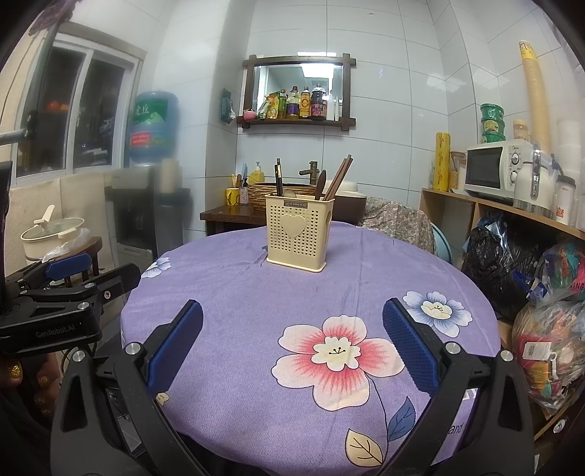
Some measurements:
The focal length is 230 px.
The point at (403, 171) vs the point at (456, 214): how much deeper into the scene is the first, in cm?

19.3 centimetres.

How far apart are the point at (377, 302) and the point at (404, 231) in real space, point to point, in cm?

70.1 centimetres.

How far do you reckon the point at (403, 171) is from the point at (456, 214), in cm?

45.3 centimetres.

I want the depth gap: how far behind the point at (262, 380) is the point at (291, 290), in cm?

19.6 centimetres.

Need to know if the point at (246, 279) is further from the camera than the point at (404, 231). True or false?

False.

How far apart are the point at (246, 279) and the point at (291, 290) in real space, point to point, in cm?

9.1 centimetres.

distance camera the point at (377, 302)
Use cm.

36.3 centimetres.

